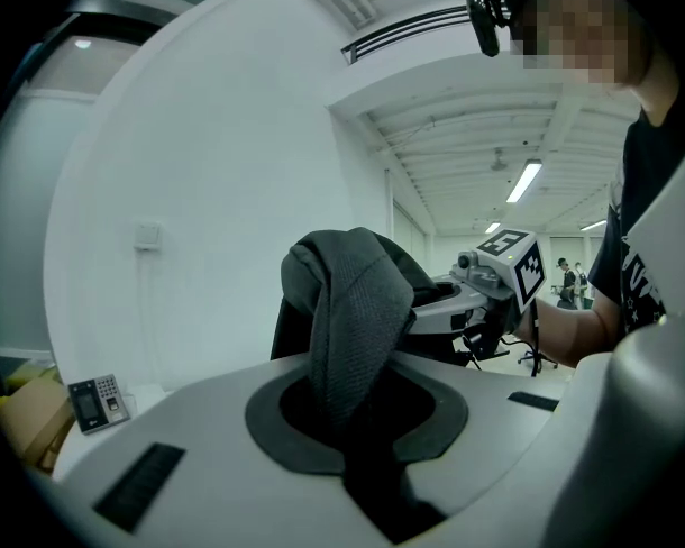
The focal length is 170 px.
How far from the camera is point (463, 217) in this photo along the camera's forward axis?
394.8cm

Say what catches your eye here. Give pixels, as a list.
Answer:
- padded shoulder strap (354, 314)

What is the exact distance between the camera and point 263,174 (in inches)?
27.13

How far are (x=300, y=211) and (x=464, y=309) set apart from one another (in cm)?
90.8

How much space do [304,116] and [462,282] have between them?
128.4cm

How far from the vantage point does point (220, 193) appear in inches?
21.52

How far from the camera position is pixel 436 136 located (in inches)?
56.30

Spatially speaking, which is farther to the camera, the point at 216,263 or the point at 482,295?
the point at 216,263

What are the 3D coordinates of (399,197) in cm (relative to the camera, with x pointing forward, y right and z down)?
(262.6, 95.9, -131.0)

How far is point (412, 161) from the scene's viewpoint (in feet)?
6.522

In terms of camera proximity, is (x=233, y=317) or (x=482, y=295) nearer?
(x=482, y=295)

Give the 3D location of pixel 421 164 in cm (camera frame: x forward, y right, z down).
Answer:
(202.7, 113.1, -158.0)

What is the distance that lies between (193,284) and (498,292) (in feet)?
2.542

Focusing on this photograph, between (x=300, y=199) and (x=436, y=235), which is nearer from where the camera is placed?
(x=300, y=199)

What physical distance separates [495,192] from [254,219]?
3926 millimetres

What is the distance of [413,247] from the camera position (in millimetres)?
3857

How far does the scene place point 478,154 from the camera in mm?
1523

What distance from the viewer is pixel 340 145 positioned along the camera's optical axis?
45.90 inches
